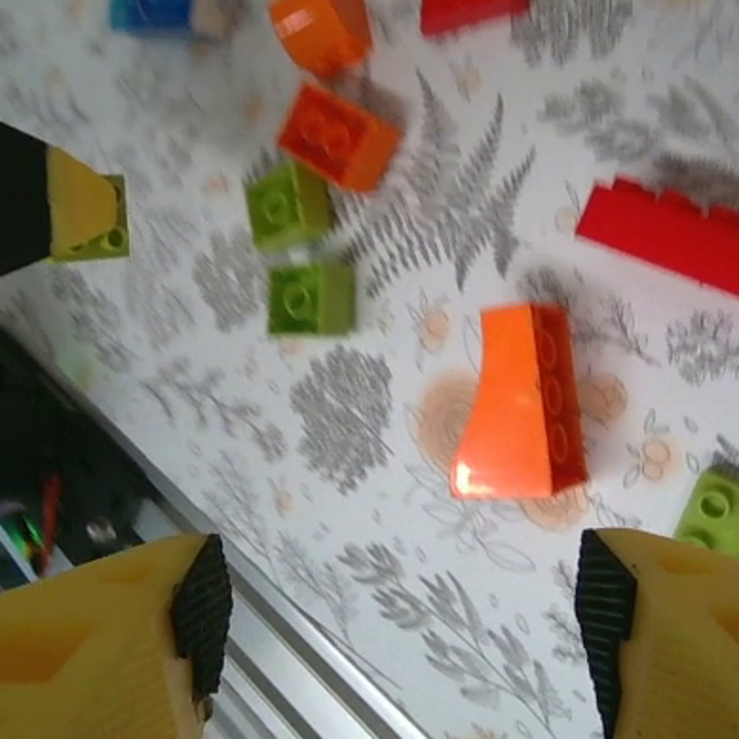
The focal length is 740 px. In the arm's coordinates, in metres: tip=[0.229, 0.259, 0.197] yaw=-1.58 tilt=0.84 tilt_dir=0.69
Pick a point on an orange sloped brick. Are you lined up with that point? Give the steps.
Orange sloped brick: at (513, 426)
Where the gripper would land, going straight down: (723, 465)
Gap right in the image ≈ -0.057 m
Gap up in the image ≈ 0.013 m
Image right, in the arm's axes = (cos(yaw), sin(yaw)) = (cos(-1.58), sin(-1.58)) = (-0.009, -1.000)
Image up, in the arm's axes = (-sin(yaw), cos(yaw)) = (1.000, -0.009)
Move = gap right × image right + gap up × image up = -0.057 × (-0.009, -1.000) + 0.013 × (1.000, -0.009) = (0.014, 0.057) m
New position = tip + move = (0.229, 0.259) + (0.014, 0.057) = (0.243, 0.316) m
Distance to move = √(0.014² + 0.057²) = 0.059 m
Lined up (within 0.02 m)? 0.059 ≥ 0.02, so no
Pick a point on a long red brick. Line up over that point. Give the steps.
Long red brick: at (690, 242)
Where the gripper would land, going straight down: (723, 465)
Gap right in the image ≈ 0.003 m
Gap up in the image ≈ 0.066 m
Image right, in the arm's axes = (cos(yaw), sin(yaw)) = (cos(-1.58), sin(-1.58)) = (-0.009, -1.000)
Image up, in the arm's axes = (-sin(yaw), cos(yaw)) = (1.000, -0.009)
Move = gap right × image right + gap up × image up = 0.003 × (-0.009, -1.000) + 0.066 × (1.000, -0.009) = (0.066, -0.004) m
New position = tip + move = (0.229, 0.259) + (0.066, -0.004) = (0.295, 0.255) m
Distance to move = √(0.066² + (-0.004)²) = 0.066 m
Lined up before the move (within 0.02 m)? 0.066 ≥ 0.02, so no
